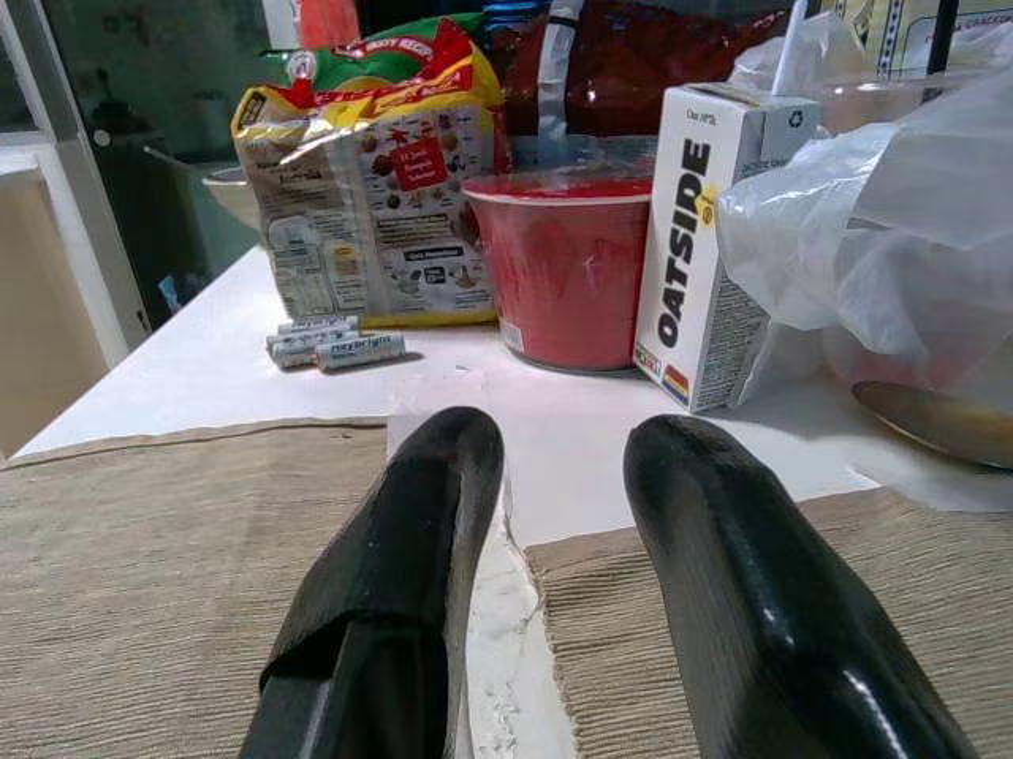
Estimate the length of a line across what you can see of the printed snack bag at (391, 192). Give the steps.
Physical size ≈ 15.3 cm
Opposite edges: (261, 231), (507, 159)
Apparent size = sqrt((507 - 261)^2 + (231 - 159)^2) = 256 px
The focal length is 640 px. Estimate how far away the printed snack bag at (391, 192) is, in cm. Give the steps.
Depth = focal length * physical size / apparent size = 640 * 15.3 / 256 = 38.2 cm
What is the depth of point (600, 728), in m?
0.14
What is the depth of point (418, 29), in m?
0.43
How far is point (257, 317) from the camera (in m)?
0.44
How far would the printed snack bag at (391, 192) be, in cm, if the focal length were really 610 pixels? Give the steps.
Depth = focal length * physical size / apparent size = 610 * 15.3 / 256 = 36.5 cm
